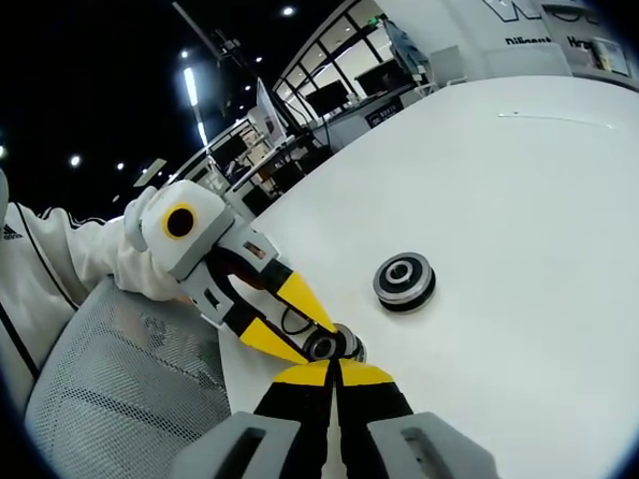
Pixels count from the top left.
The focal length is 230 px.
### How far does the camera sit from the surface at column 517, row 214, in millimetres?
The depth is 130 mm.

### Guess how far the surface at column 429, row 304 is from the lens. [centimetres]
I'd estimate 13.1 cm.

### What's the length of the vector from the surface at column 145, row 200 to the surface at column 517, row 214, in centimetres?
My estimate is 31.2 cm.

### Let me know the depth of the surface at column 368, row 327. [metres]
It's about 0.147 m away.

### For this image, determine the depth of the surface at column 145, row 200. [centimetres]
Somewhere near 15.6 cm.

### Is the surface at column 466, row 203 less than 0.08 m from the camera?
no

